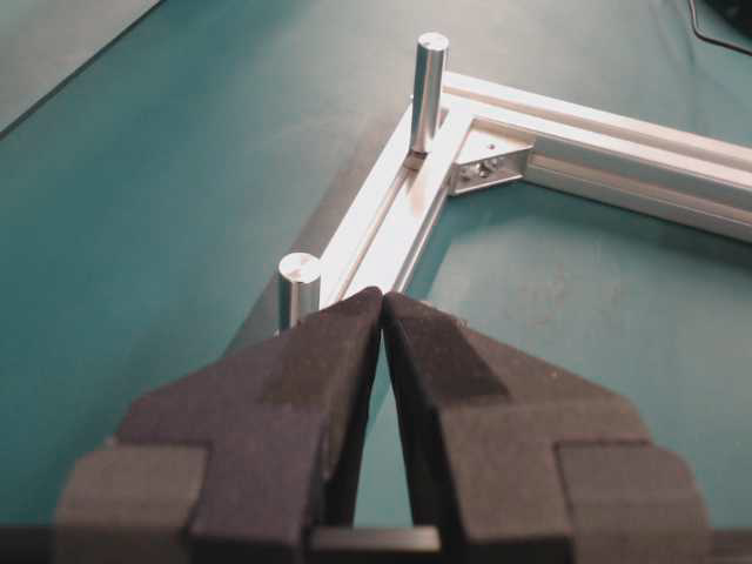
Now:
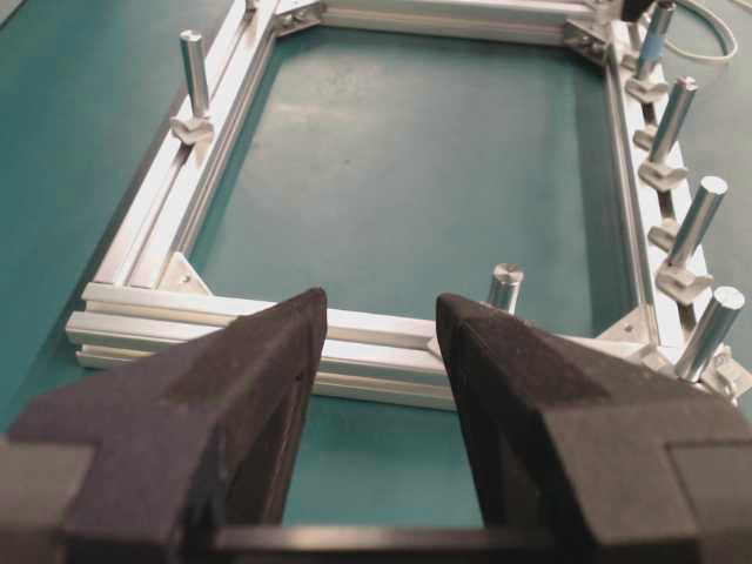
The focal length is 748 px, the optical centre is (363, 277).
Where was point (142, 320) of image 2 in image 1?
out of view
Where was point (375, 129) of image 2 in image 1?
hidden
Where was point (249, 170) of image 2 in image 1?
[365, 488]
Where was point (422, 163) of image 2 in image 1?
hidden
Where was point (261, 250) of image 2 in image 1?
out of view
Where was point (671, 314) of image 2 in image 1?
out of view
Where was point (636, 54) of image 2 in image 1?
out of view
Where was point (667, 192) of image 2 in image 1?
out of view
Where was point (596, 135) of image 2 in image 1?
out of view
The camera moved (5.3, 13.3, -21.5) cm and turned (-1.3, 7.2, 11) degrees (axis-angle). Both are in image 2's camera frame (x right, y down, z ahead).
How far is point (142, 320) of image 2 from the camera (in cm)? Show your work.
Match in image 1: out of view, so can't triangulate
Depth: about 35.1 cm
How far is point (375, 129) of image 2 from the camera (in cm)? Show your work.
Match in image 1: hidden, so can't triangulate
Depth: about 49.6 cm
